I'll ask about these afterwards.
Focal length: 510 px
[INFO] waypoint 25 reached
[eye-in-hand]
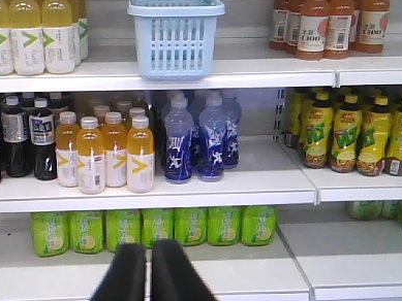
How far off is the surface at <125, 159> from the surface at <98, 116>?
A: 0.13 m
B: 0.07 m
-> A
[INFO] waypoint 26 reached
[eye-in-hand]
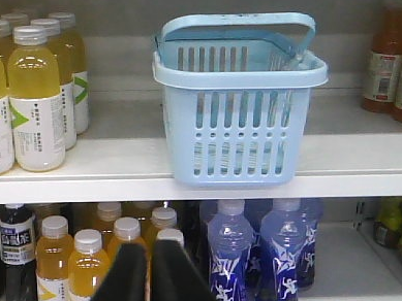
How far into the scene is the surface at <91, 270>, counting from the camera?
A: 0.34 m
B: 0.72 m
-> B
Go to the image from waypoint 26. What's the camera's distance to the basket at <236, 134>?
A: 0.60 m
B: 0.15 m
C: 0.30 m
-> A
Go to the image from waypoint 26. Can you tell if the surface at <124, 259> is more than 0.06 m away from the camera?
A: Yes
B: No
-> A
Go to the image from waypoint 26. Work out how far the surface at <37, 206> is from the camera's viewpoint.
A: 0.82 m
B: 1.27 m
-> A
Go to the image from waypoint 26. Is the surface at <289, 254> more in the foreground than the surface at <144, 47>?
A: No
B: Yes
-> B
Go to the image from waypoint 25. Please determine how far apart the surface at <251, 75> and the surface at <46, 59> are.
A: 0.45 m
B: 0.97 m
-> A
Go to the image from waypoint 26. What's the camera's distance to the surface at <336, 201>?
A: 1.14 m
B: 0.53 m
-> A
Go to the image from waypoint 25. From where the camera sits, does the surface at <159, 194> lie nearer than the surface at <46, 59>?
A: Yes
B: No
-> B
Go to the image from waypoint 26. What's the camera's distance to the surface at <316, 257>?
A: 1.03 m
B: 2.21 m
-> A
